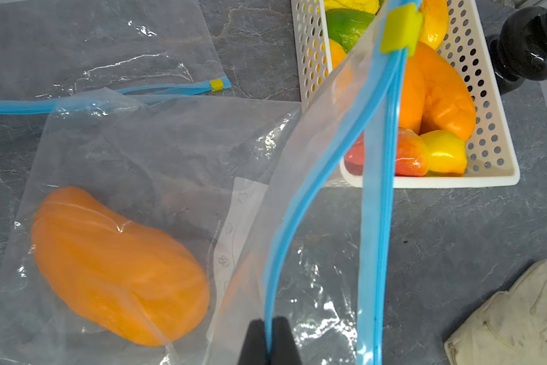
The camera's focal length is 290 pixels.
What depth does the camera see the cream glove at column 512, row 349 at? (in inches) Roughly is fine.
It's 15 in away.
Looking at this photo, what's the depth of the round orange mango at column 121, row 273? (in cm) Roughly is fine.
Roughly 23 cm.
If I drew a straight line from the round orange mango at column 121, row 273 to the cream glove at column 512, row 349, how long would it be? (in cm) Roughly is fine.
About 49 cm, straight-line.
